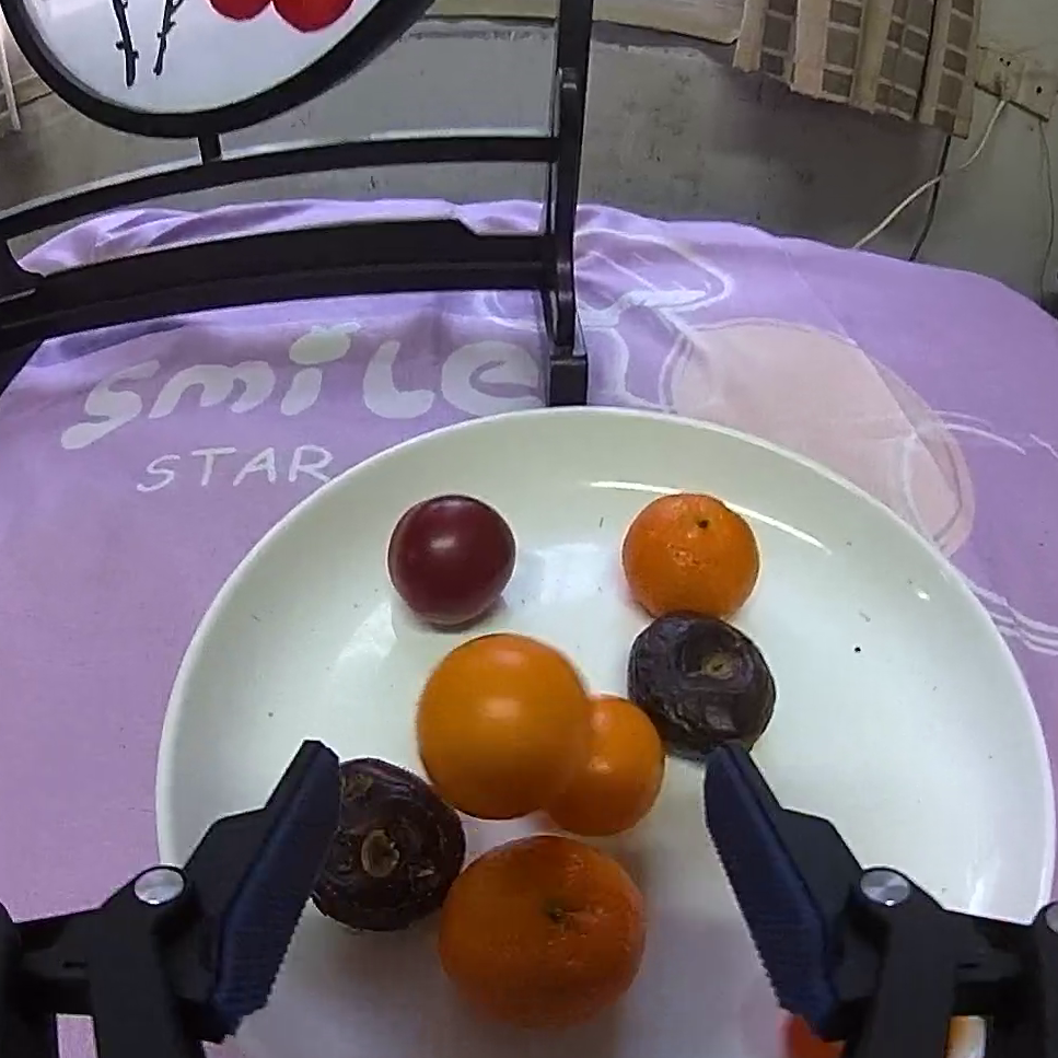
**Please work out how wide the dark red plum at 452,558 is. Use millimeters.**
About 38 millimeters across.

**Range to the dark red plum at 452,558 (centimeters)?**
Looks like 19.6 centimeters.

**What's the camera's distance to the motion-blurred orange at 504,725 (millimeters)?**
128 millimeters, roughly.

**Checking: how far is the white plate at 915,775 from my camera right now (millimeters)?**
184 millimeters.

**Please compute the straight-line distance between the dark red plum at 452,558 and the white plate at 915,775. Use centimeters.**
About 16.3 centimeters, straight-line.

